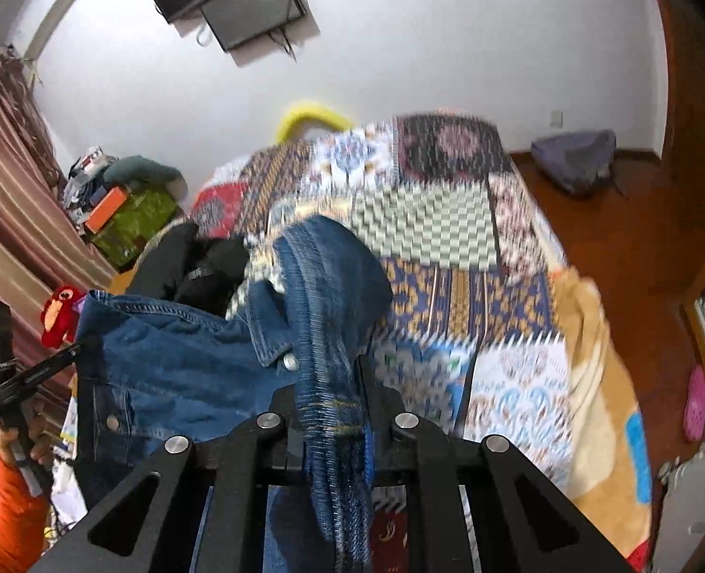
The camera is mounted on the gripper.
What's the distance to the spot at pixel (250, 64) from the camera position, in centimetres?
99.6 cm.

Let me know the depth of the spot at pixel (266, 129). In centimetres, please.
127.9 cm.

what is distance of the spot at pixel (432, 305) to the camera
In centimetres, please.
36.6 cm.

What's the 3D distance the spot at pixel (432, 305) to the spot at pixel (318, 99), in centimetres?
120.2 cm.

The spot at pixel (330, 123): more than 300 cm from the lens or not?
No.

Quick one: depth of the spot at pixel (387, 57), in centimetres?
97.0 cm.

